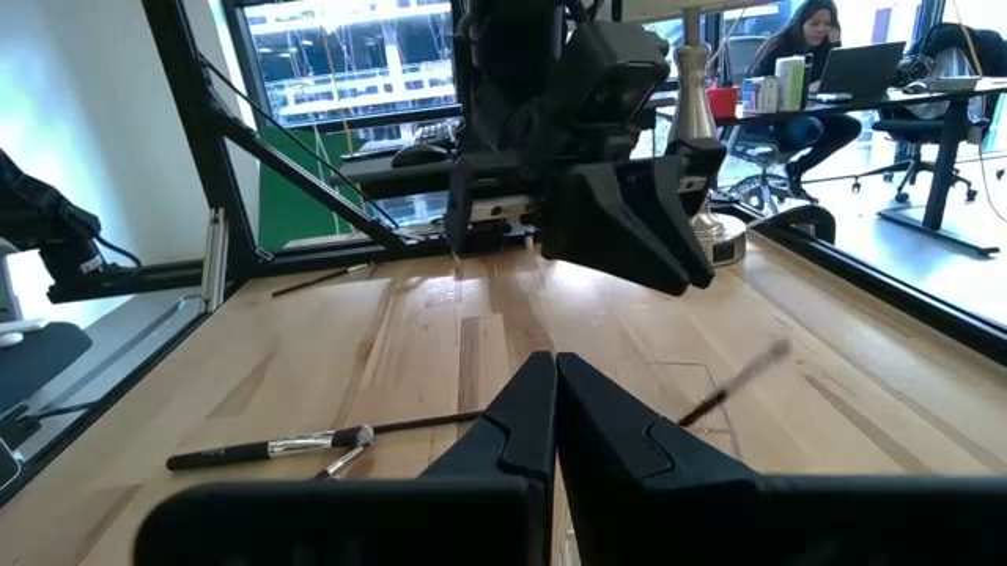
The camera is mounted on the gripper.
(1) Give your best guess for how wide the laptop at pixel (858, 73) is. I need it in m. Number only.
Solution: 0.24
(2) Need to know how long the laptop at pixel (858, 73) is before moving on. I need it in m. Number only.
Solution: 0.34
